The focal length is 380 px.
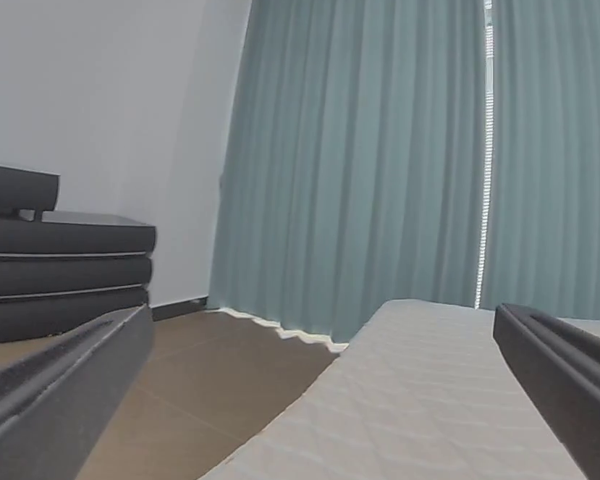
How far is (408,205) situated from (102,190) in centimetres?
176.2

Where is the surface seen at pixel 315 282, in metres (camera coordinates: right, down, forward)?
(0.087, 0.252, 2.256)

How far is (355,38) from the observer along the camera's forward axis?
2.043 meters

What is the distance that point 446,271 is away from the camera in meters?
1.913

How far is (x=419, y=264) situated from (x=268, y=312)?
979 millimetres

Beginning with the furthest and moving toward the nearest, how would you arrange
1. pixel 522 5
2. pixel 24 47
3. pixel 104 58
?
pixel 104 58, pixel 522 5, pixel 24 47

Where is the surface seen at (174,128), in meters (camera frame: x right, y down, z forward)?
(-0.734, -0.615, 2.051)

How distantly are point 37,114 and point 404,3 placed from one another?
2166 millimetres

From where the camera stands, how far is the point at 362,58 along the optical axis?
79.94 inches

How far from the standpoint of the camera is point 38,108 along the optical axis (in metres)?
1.610

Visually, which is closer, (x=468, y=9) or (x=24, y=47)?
(x=24, y=47)

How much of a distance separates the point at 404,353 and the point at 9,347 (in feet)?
5.036

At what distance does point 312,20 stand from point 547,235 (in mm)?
1913

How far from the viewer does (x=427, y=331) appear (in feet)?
4.040

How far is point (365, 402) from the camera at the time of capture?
740 millimetres

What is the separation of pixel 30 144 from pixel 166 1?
1.292 m

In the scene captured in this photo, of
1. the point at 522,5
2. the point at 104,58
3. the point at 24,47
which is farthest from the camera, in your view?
the point at 104,58

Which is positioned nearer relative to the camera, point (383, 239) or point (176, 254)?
point (383, 239)

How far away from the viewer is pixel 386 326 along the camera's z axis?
1.272 meters

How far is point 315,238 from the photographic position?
7.325 feet

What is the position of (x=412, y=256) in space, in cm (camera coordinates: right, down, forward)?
(59.4, 10.3, 199.7)

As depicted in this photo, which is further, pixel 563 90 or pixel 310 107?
pixel 310 107

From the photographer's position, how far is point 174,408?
4.376 feet
